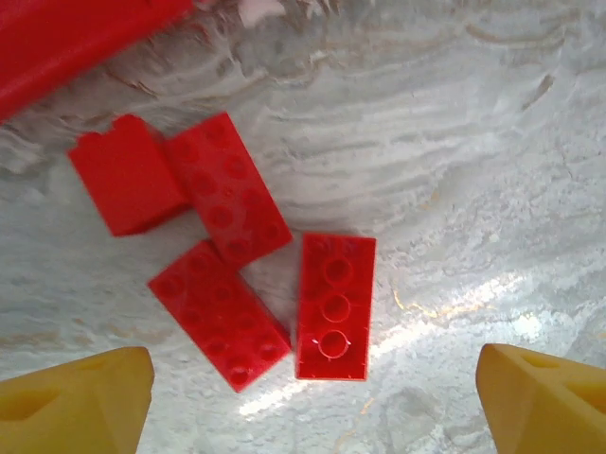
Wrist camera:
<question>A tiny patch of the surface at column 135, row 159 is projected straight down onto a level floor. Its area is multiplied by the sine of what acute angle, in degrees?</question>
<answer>89 degrees</answer>
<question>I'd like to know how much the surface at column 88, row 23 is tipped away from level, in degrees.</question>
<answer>47 degrees</answer>
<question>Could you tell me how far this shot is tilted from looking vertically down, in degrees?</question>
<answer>4 degrees</answer>
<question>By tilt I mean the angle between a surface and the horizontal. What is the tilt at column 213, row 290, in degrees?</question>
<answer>3 degrees</answer>
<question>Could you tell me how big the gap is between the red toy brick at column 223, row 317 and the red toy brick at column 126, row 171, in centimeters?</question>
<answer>1.5 cm</answer>
